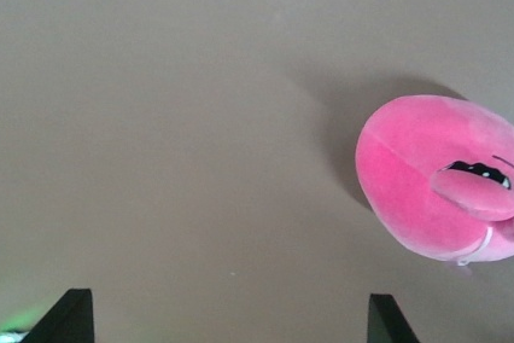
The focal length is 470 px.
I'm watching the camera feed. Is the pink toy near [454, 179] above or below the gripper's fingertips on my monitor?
above
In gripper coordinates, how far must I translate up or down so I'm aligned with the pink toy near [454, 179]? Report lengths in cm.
2.1 cm up
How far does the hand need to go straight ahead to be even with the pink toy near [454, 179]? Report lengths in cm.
~18.4 cm
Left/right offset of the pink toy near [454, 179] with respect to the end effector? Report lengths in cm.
15.4 cm right
